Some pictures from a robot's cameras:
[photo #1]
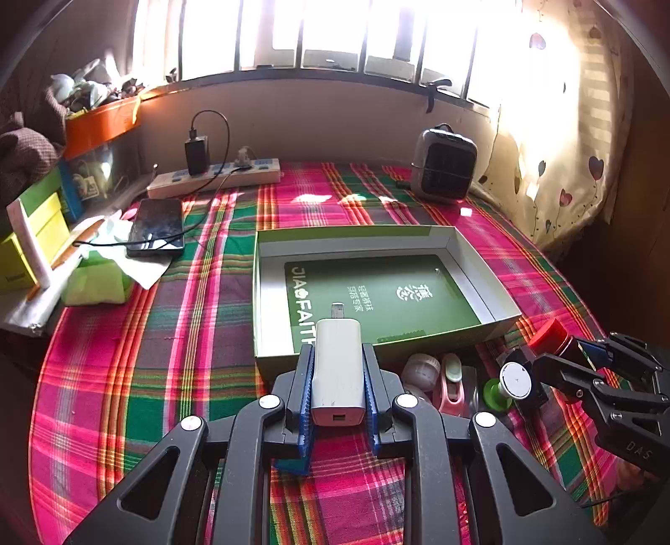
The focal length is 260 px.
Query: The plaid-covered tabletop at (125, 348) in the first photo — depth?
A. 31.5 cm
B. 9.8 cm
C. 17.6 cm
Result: C
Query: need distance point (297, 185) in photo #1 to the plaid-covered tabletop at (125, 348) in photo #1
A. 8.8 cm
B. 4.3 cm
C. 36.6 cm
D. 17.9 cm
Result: C
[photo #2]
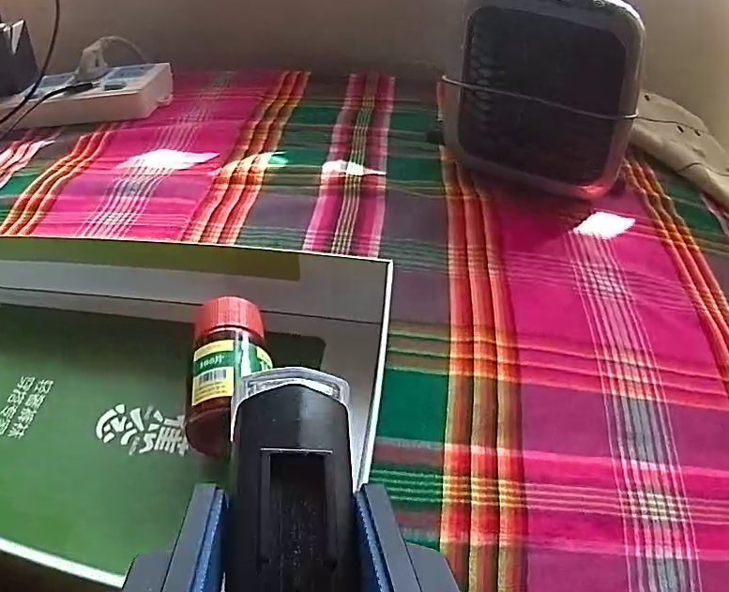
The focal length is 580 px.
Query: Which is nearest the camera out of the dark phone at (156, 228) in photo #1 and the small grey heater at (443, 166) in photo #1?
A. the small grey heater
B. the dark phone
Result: B
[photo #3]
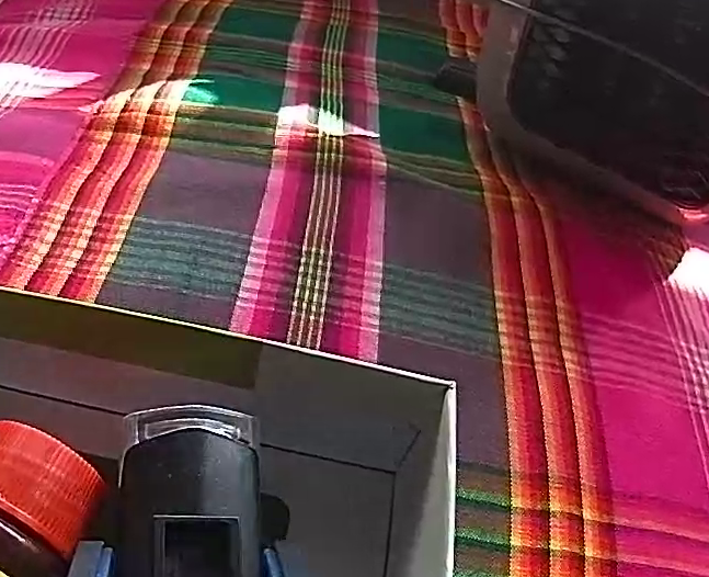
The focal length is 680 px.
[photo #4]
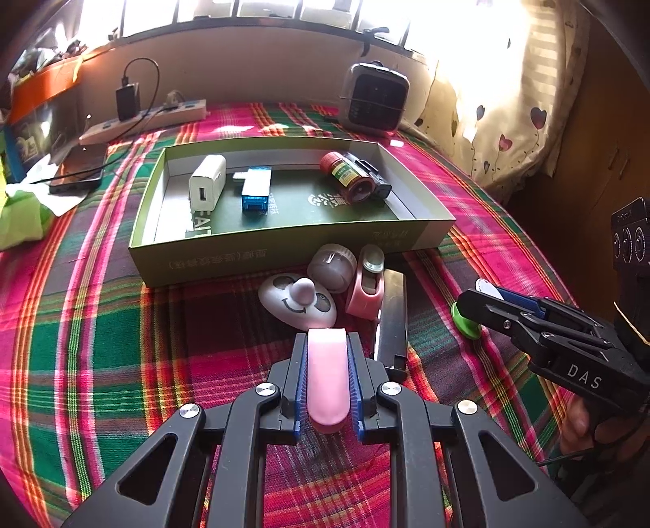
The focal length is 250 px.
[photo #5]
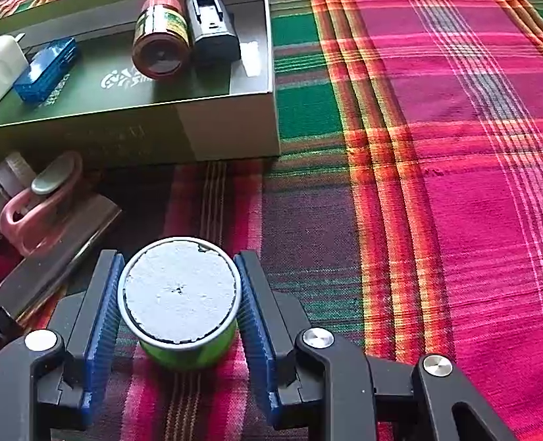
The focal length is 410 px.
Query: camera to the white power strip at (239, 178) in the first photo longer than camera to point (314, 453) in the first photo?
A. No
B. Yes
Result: B
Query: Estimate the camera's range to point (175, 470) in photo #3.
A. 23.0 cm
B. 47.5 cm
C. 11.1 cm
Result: C
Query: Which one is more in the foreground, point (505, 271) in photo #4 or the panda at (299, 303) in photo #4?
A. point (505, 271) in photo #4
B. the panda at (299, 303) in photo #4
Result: B
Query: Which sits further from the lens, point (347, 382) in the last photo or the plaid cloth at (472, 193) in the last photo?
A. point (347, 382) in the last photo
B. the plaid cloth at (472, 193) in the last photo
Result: B
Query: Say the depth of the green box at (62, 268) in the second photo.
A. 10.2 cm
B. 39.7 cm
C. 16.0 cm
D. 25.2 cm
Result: D
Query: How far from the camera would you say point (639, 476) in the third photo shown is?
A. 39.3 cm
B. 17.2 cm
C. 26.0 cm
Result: B
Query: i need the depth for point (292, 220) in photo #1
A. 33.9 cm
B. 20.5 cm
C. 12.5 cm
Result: A
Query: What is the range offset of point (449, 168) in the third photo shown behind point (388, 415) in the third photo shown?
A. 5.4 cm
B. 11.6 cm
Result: B
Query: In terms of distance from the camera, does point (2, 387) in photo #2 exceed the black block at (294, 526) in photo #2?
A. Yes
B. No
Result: A
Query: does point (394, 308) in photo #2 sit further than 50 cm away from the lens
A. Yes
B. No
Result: B
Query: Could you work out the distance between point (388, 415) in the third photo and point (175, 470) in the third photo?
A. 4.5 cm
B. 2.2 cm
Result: A
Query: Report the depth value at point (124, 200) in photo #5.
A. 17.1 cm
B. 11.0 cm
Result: A
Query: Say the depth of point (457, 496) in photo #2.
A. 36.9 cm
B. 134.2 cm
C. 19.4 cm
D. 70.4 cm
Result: C
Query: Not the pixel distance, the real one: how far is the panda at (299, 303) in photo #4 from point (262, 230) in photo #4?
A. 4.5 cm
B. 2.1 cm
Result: A
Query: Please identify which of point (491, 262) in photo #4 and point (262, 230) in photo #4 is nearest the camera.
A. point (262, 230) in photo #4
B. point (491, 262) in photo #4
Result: A
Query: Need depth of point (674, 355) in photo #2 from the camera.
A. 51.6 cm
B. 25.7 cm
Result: B
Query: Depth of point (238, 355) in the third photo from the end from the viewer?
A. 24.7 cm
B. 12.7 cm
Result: B
